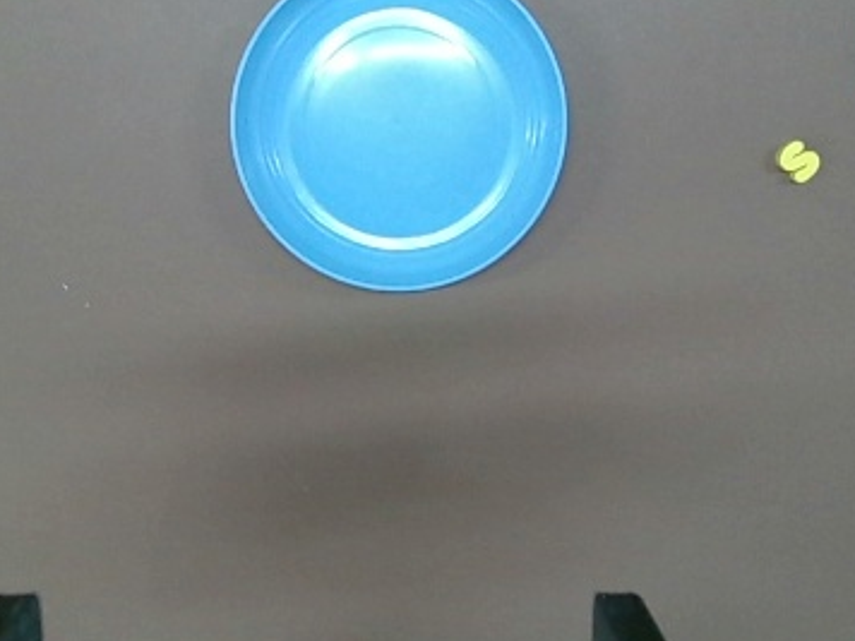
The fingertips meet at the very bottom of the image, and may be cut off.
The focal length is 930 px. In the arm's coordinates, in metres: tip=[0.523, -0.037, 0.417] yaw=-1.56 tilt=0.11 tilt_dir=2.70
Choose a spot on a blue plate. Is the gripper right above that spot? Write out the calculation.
Blue plate: pixel (402, 85)
Where the gripper would land: (395, 237)
Offset right in the picture ≈ 0.006 m
Offset up in the picture ≈ 0.092 m
Picture right, in the arm's axes = (cos(yaw), sin(yaw)) = (cos(-1.56), sin(-1.56)) = (0.011, -1.000)
Picture up, in the arm's axes = (-sin(yaw), cos(yaw)) = (1.000, 0.011)
Move = offset right · picture right + offset up · picture up = 0.006 · (0.011, -1.000) + 0.092 · (1.000, 0.011) = (0.092, -0.005) m
New position = tip + move = (0.523, -0.037) + (0.092, -0.005) = (0.615, -0.042) m
Length of the move = √(0.092² + (-0.005)²) = 0.092 m
Lined up (within 0.02 m)? 0.092 ≥ 0.02, so no
